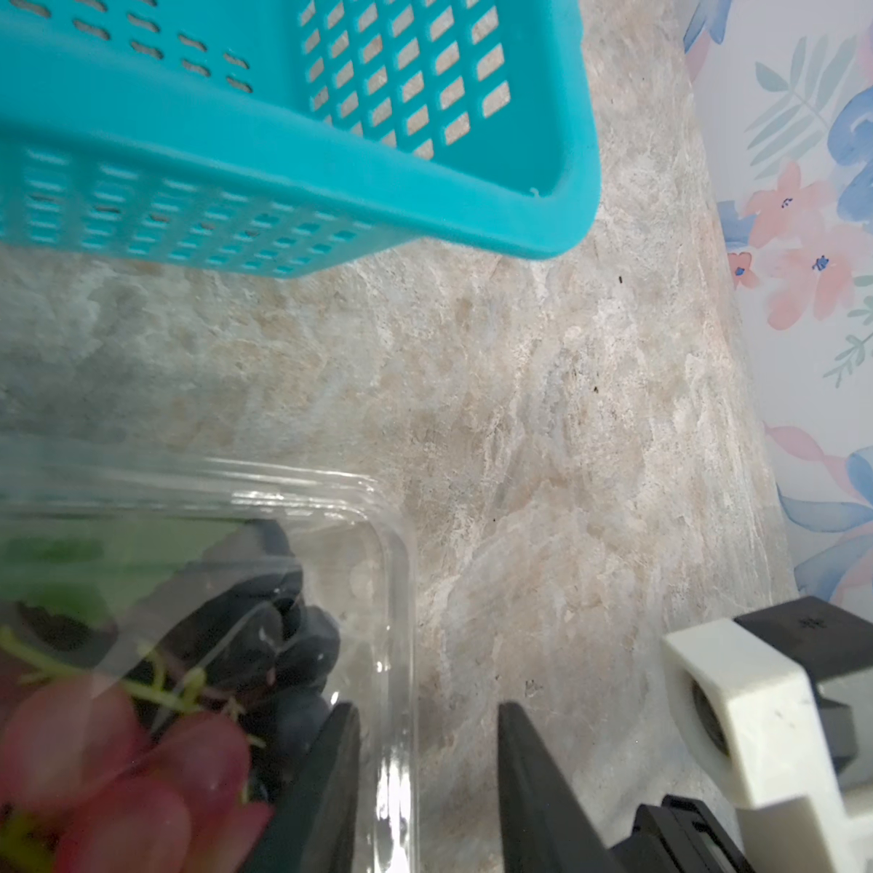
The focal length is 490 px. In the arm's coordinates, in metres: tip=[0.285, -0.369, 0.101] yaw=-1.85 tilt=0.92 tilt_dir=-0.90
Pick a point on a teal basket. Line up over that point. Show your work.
Teal basket: pixel (273, 137)
Where the gripper would land: (272, 659)
Offset right in the picture ≈ -0.045 m
Offset up in the picture ≈ 0.084 m
Picture right, in the arm's axes = (cos(yaw), sin(yaw)) = (cos(-1.85), sin(-1.85)) = (-0.276, -0.961)
Picture up, in the arm's axes = (-sin(yaw), cos(yaw)) = (0.961, -0.276)
Move = offset right * picture right + offset up * picture up = -0.045 * (-0.276, -0.961) + 0.084 * (0.961, -0.276) = (0.093, 0.020) m
New position = tip + move = (0.285, -0.369) + (0.093, 0.020) = (0.378, -0.349) m
Distance to move = sqrt(0.093^2 + 0.020^2) = 0.095 m
Lined up before moving (within 0.02 m)? 0.095 >= 0.02, so no
